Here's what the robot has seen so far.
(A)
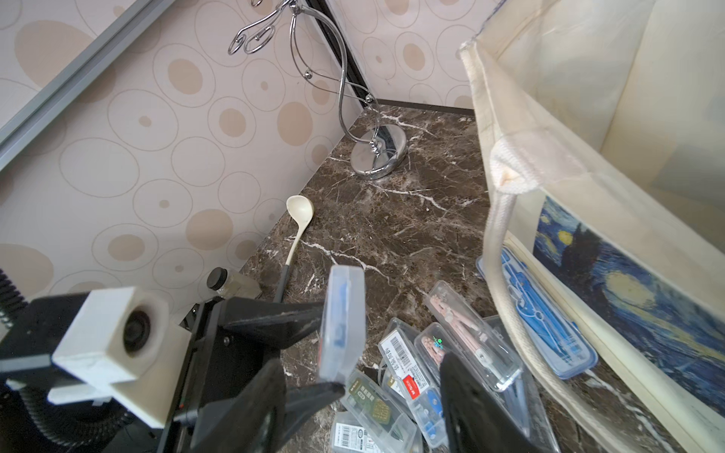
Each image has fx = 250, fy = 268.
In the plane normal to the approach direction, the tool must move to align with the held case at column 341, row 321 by 1.0 centimeters to the left and 0.0 centimeters up.
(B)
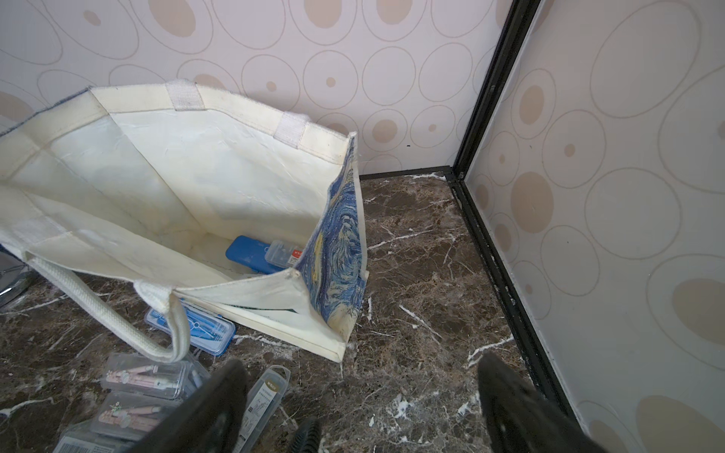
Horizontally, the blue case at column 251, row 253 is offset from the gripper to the left.
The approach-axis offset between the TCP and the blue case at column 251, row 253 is 33.4 centimeters.
